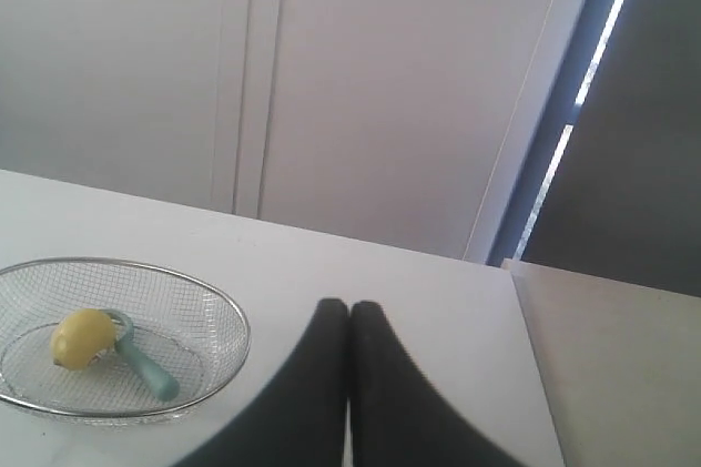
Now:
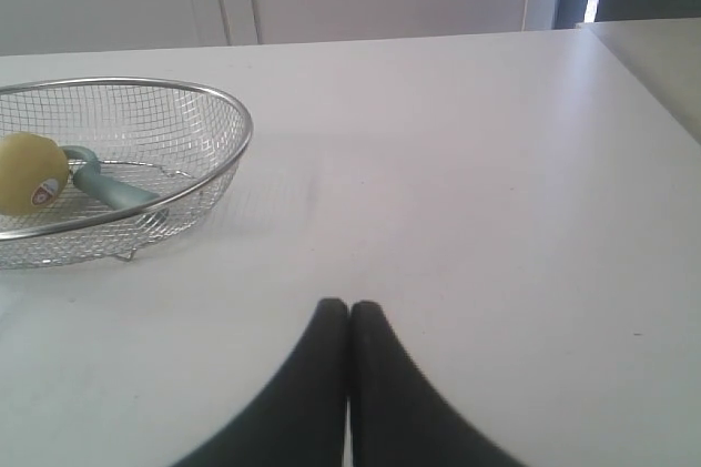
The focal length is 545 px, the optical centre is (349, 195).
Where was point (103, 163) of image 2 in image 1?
[135, 329]
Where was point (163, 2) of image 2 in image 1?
[193, 145]
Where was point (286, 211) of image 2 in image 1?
hidden
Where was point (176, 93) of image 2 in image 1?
[203, 290]
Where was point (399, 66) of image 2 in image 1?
[365, 273]
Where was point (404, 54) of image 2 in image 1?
[371, 262]
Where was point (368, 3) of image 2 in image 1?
[356, 184]
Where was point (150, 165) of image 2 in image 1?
[169, 339]
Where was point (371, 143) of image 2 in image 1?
hidden
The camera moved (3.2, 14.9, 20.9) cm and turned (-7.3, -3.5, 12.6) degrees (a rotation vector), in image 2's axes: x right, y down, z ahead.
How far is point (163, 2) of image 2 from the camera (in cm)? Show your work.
Same point in image 1: (193, 145)
Lens distortion: small
Without the rotation = (193, 145) rotated by (7.3, 3.5, -12.6) degrees = (211, 108)
Disparity in y = 108 - 2 = 106 px
Pixels from centre = 108 - 195 = -87 px
Depth = (focal length × move down - pixels from centre × move ahead) / disparity = (545 × 14.9 - (-87) × 20.9) / 106 = (8120.5 - (-1818.3)) / 106 = 9938.8 / 106 = 93.8 cm
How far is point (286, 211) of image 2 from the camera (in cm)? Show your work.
Same point in image 1: hidden, so can't triangulate
Depth ≈ 42.0 cm
